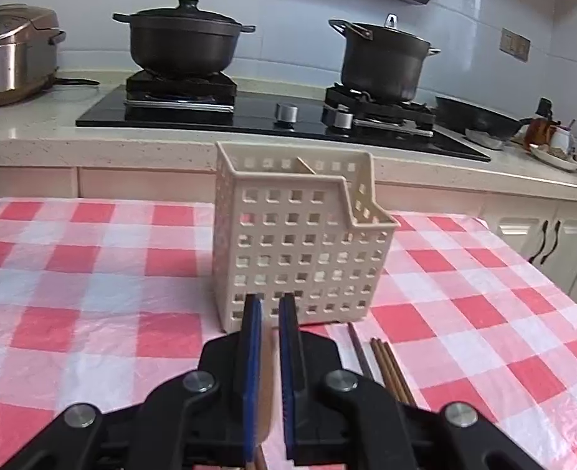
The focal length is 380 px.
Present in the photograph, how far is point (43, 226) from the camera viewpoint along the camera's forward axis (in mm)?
420

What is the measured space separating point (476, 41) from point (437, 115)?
36.1 centimetres

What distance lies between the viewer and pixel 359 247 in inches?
12.52

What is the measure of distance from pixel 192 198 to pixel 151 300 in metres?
0.23

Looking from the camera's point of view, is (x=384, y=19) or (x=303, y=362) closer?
(x=303, y=362)

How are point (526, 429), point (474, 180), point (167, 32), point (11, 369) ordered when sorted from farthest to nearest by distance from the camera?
point (474, 180), point (167, 32), point (526, 429), point (11, 369)

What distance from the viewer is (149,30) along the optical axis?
1.990ft

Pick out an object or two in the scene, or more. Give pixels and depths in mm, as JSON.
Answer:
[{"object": "checked table", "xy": [54, 301], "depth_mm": 310}, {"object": "cream perforated utensil basket", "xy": [303, 239], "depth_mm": 298}]

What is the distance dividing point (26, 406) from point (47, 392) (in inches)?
0.83

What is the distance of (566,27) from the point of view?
1106 millimetres

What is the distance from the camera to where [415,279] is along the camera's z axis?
0.45 m

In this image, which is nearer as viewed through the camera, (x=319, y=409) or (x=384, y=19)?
(x=319, y=409)

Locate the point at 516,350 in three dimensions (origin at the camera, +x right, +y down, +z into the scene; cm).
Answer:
(24.4, 12.6, 34.6)

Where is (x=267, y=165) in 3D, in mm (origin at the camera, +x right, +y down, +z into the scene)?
(-19, -62, 339)

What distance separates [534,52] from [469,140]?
0.74m

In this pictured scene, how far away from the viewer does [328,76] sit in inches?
42.90

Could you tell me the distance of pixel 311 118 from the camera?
74.1 cm

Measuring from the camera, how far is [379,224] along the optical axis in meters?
0.31
